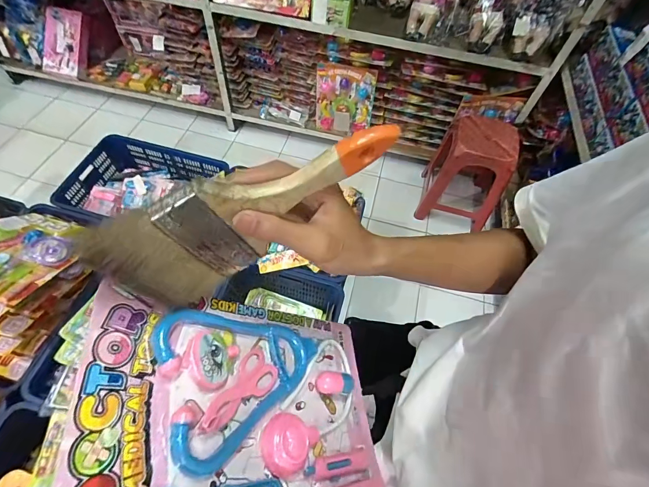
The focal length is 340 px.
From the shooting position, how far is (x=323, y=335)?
40.7 cm

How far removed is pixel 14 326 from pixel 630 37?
2.112 metres

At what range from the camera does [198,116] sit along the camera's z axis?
2.057 meters

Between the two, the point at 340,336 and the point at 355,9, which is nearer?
the point at 340,336

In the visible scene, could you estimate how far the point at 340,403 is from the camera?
373mm

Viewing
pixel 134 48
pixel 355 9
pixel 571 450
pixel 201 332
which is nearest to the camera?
pixel 571 450

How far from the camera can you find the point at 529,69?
4.645 ft

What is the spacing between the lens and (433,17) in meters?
1.376

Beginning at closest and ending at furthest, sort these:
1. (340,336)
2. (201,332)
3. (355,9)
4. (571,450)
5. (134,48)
(571,450)
(201,332)
(340,336)
(355,9)
(134,48)

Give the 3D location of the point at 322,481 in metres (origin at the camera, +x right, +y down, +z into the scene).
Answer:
(-0.002, 0.206, 0.308)

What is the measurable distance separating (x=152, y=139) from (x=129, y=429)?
2224 mm

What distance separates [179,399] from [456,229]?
6.066ft

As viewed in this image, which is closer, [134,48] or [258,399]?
[258,399]

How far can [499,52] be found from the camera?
138.7cm

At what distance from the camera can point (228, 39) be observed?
1.657 metres

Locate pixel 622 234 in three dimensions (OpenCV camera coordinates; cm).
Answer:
(21.1, -0.7, 24.5)

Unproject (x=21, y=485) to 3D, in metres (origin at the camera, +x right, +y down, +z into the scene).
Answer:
(-0.822, 0.653, 0.951)

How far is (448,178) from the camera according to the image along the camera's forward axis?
1.736 meters

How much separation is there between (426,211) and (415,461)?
1.546 metres

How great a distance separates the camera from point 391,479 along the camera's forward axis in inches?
18.52

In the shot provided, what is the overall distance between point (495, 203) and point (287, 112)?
48.06 inches

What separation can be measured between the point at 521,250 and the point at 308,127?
1784 millimetres

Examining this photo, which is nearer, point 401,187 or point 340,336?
point 340,336
